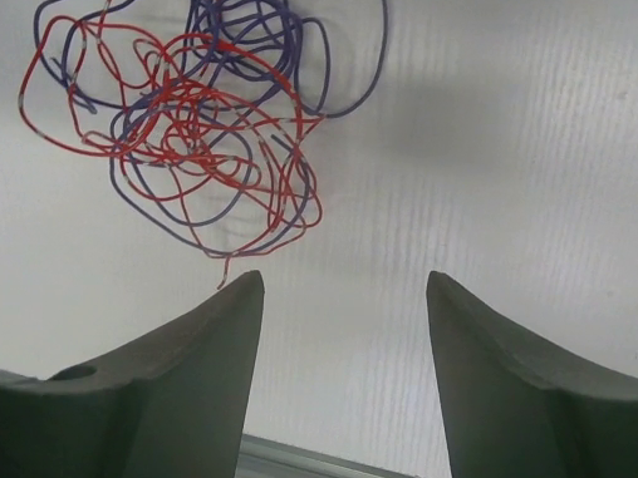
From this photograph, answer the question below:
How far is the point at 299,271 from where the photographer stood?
257 mm

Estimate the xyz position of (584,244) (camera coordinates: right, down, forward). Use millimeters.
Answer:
(118, 2, 211)

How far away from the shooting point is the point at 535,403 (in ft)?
0.209

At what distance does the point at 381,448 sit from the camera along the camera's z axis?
0.932 ft

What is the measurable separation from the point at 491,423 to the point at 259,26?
19.4 centimetres

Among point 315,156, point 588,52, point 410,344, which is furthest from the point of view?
point 410,344

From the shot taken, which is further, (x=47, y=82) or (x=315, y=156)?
(x=47, y=82)

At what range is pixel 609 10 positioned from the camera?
0.178 m

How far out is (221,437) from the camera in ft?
0.346

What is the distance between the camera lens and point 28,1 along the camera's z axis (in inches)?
9.73

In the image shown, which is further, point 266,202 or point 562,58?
point 266,202

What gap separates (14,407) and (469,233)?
205 millimetres

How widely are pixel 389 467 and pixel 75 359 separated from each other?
21.2 centimetres

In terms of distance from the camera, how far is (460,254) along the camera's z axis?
0.229 m

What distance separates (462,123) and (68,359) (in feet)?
0.944

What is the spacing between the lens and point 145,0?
230 mm

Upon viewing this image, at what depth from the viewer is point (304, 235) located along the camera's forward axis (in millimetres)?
249

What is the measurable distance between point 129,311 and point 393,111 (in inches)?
7.74

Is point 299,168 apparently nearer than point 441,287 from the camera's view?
No

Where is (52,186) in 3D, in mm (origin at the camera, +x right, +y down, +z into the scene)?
(-151, -30, 283)

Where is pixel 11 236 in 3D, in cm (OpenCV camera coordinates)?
(-18.6, -0.2, 30.5)

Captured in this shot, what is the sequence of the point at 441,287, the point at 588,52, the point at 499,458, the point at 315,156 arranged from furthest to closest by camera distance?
the point at 315,156 > the point at 588,52 > the point at 441,287 > the point at 499,458

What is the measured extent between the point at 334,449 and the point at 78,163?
0.721 ft
